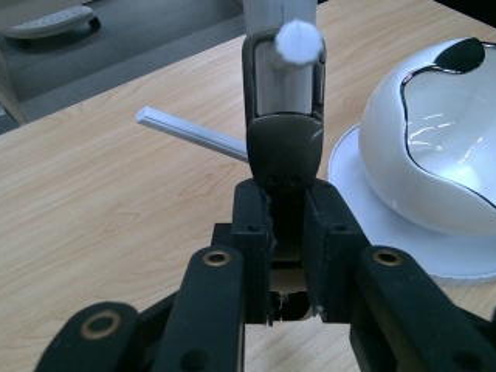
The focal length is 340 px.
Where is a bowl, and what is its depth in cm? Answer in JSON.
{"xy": [468, 124], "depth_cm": 26.1}
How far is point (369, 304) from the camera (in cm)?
6.7
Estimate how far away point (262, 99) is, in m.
0.10
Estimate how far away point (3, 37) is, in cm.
168.9
